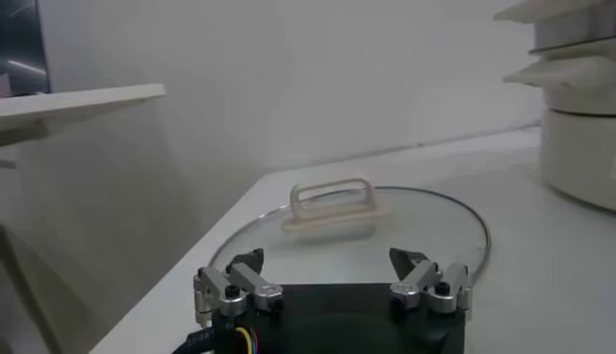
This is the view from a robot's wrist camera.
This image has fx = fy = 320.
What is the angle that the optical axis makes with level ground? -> around 15 degrees
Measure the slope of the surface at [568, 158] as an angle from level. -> around 89 degrees
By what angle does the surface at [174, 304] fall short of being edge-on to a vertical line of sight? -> around 90 degrees
